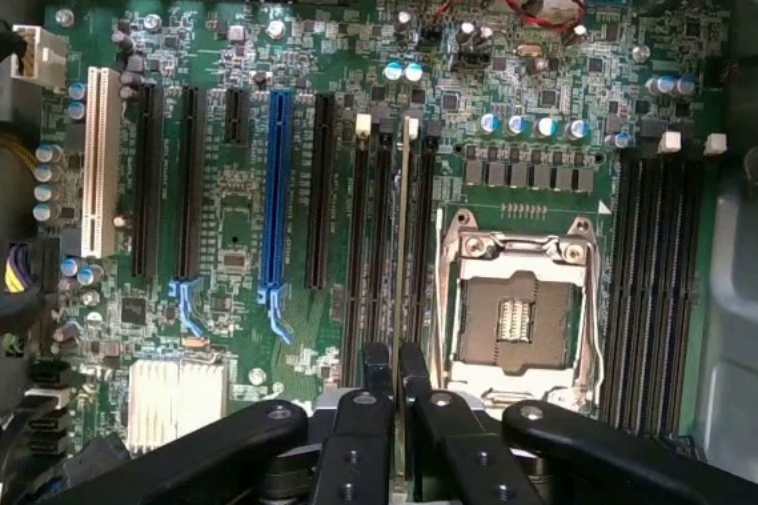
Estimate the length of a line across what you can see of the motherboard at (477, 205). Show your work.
Actual size ~ 31.8 cm
Edges: (41, 223), (714, 196)
Apparent size = sqrt((714 - 41)**2 + (223 - 196)**2) = 674 px
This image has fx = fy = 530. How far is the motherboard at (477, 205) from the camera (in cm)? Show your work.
Distance from the camera = focal length * actual size / apparent size = 530 * 31.8 / 674 = 25.0 cm
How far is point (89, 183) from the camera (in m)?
0.232
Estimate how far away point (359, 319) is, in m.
0.247
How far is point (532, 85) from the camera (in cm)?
24.3
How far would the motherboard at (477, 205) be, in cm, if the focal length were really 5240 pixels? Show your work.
Distance from the camera = focal length * actual size / apparent size = 5240 * 31.8 / 674 = 247.2 cm
